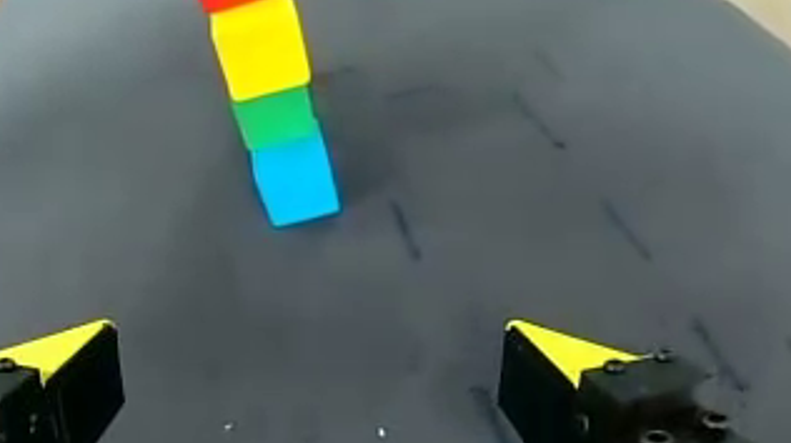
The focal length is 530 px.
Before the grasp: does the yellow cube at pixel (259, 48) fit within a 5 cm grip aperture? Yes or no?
Yes.
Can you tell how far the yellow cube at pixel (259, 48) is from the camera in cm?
Roughly 18.3 cm.
